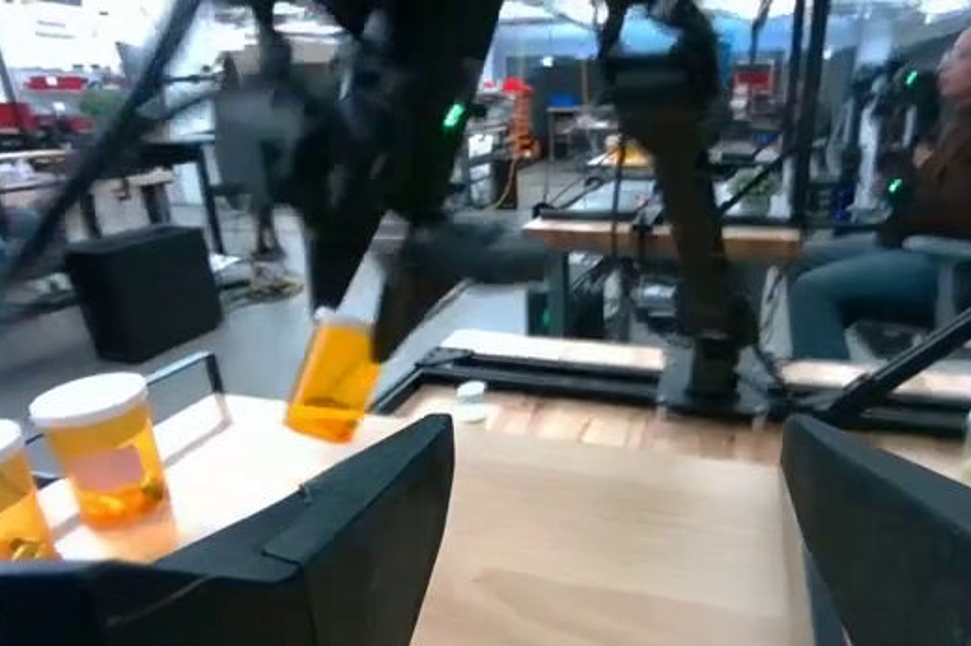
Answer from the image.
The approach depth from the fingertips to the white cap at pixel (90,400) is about 0.16 meters.
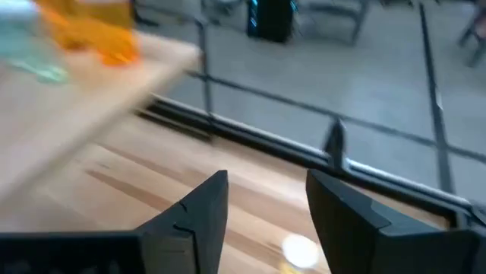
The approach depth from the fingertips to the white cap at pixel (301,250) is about 0.06 meters.
